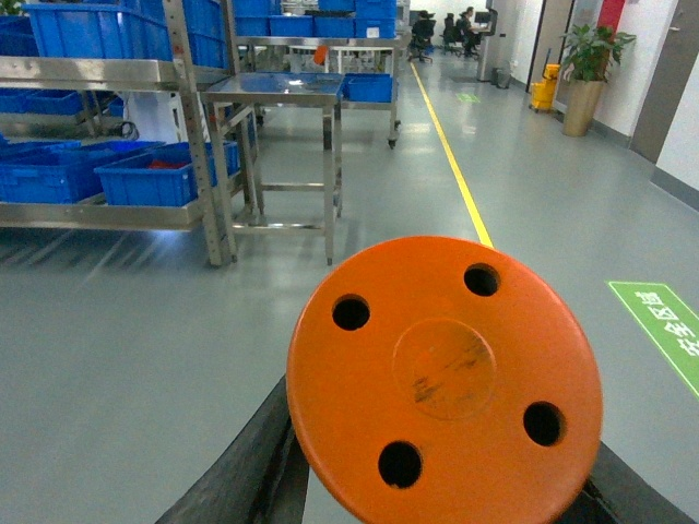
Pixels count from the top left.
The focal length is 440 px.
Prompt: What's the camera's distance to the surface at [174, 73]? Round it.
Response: about 158 cm

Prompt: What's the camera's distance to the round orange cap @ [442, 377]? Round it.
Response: about 7 cm

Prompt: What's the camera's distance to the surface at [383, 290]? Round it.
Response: about 7 cm

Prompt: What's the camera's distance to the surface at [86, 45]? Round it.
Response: about 145 cm

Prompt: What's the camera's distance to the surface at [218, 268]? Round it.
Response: about 206 cm

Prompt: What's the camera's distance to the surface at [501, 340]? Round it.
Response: about 7 cm

